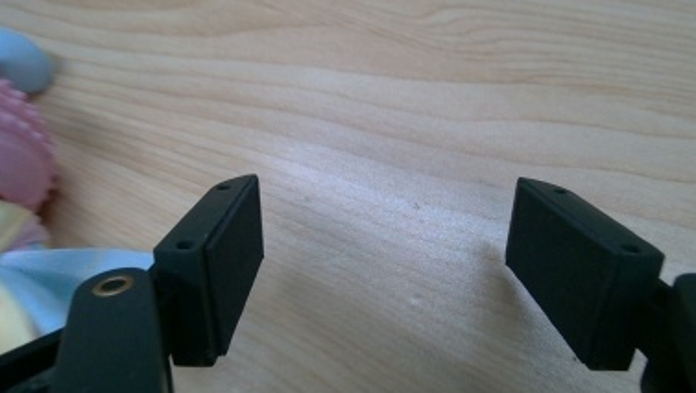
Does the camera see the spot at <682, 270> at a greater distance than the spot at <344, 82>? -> no
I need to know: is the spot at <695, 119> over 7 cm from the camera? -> yes
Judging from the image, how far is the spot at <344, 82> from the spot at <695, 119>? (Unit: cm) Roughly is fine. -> about 11 cm
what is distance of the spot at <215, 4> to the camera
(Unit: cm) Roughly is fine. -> about 17 cm
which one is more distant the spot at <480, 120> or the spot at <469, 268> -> the spot at <480, 120>
